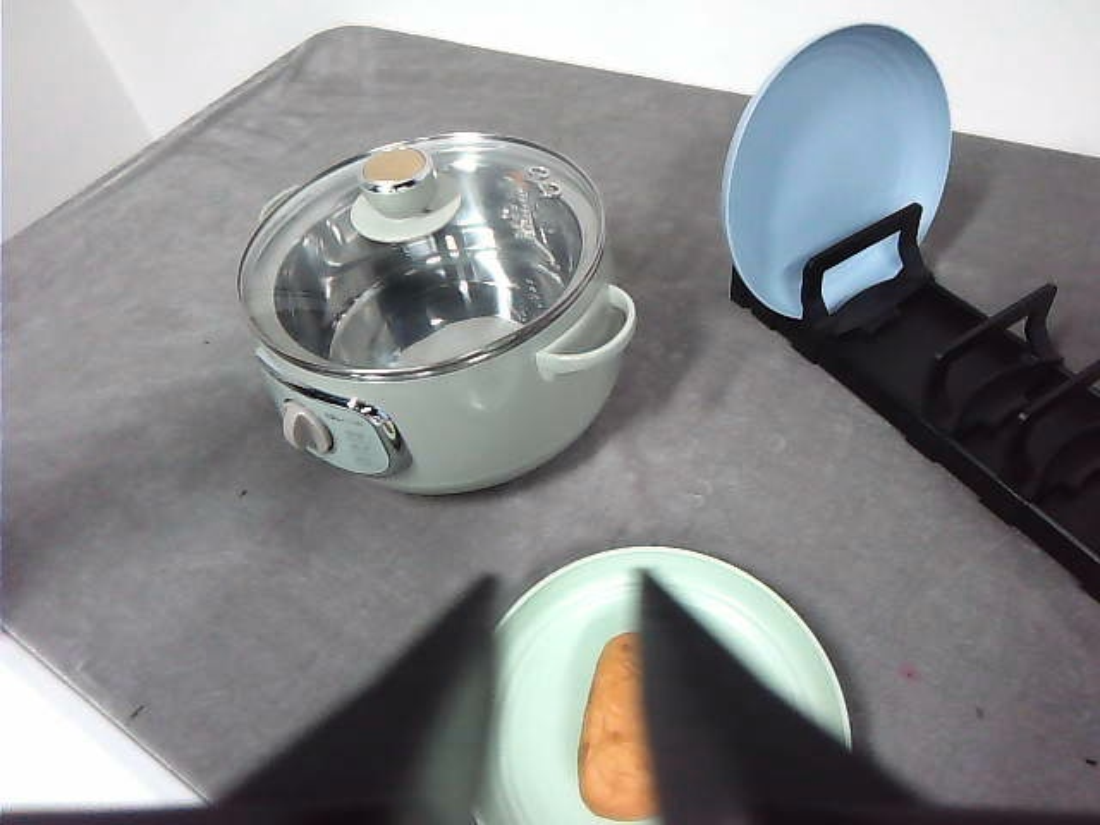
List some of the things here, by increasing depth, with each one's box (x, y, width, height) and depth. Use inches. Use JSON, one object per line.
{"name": "brown bread roll", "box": [579, 632, 79, 188], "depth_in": 14.6}
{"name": "light green plate", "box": [474, 547, 377, 278], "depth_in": 17.9}
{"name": "black dish rack", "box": [730, 203, 370, 397], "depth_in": 20.5}
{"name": "light blue plate", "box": [720, 24, 230, 294], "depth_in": 22.1}
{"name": "glass lid", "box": [239, 132, 366, 248], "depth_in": 23.3}
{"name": "electric cooking pot", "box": [237, 132, 399, 361], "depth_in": 24.3}

